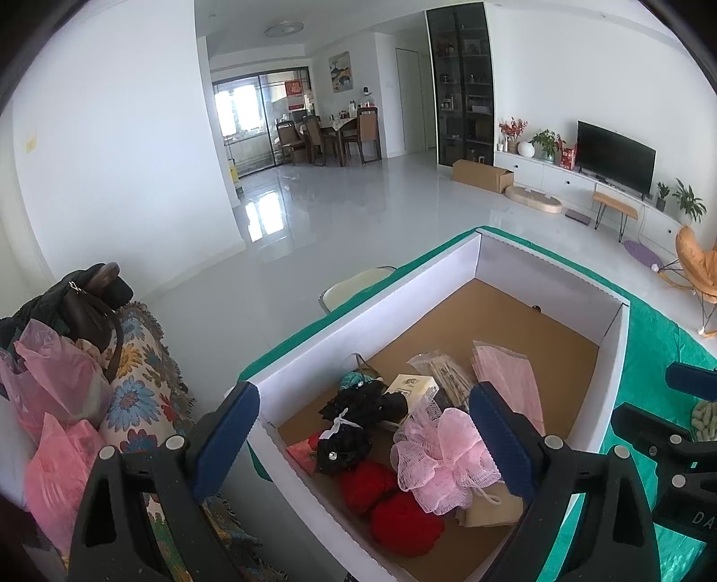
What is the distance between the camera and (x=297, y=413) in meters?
0.330

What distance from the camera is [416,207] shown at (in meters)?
2.264

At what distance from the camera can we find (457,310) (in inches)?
17.58

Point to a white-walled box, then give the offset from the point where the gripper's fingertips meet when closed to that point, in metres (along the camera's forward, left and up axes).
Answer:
(371,323), offset (0.217, -0.011, 0.016)

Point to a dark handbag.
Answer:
(90, 300)

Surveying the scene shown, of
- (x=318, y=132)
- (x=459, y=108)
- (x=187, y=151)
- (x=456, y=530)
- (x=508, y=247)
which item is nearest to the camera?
(x=456, y=530)

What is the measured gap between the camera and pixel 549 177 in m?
2.109

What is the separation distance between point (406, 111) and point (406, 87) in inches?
16.37

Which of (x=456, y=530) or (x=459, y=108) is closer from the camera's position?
(x=456, y=530)

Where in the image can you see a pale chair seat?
(353, 286)

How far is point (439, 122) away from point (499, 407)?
372.8cm

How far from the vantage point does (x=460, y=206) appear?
2210 mm

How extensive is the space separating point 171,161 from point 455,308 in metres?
1.778

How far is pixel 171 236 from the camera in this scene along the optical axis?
1.447 meters

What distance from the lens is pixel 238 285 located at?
1604 millimetres

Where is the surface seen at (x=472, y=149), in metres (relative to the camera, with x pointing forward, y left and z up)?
(2.692, -1.292, 1.878)

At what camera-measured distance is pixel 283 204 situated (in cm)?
267.2

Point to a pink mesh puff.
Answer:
(443, 452)

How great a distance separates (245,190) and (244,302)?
8.994ft

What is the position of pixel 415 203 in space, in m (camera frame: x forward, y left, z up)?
(2.339, -0.473, 0.948)
